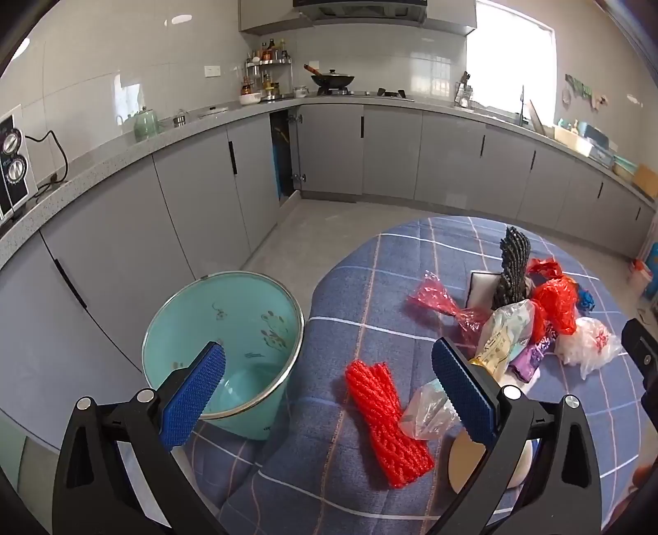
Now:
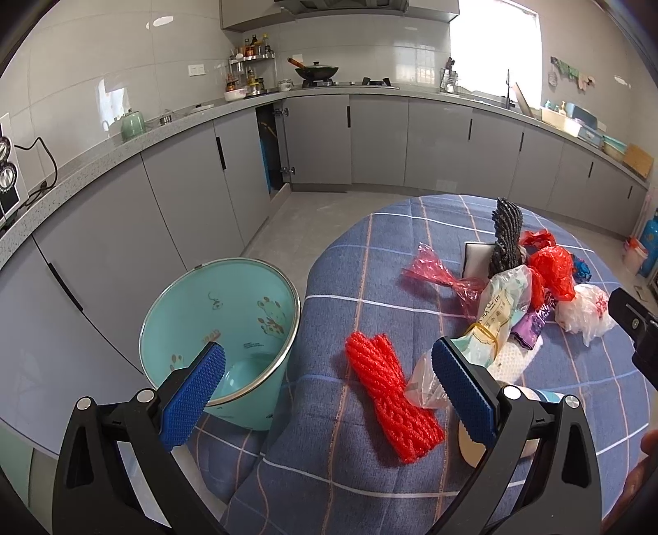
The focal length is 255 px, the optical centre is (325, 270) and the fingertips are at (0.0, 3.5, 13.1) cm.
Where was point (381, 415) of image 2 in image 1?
[375, 442]
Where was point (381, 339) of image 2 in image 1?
[381, 368]
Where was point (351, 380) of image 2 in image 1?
[349, 406]
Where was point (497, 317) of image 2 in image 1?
[496, 354]
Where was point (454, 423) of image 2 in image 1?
[445, 450]
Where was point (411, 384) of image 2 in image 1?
[406, 415]
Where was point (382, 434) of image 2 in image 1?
[374, 460]
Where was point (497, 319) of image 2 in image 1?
[496, 356]
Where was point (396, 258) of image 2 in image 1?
[402, 282]
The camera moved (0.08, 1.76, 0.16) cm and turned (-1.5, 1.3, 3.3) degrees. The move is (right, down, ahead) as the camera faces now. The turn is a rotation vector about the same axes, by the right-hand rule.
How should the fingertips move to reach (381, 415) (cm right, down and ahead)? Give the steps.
Same point in image 1: (375, 442)
Lens distortion: too large to triangulate
Depth by eye ≈ 15.5 cm
Right of the camera ≈ 3.9 cm
Down from the camera ≈ 10.2 cm
Offset = (right, down, depth) − fingertips = (3.9, 10.2, 15.5) − (0.0, 3.5, 13.1) = (3.9, 6.7, 2.4) cm
Would closing now pinch that exact spot? no
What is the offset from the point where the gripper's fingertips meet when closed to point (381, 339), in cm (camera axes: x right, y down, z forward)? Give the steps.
Same point in image 1: (381, 368)
Lens distortion: too large to triangulate
Depth by eye ≈ 20.2 cm
Right of the camera ≈ 4.6 cm
Down from the camera ≈ 5.7 cm
Offset = (right, down, depth) − fingertips = (4.6, 5.7, 20.2) − (0.0, 3.5, 13.1) = (4.6, 2.2, 7.1) cm
Would closing now pinch that exact spot? no
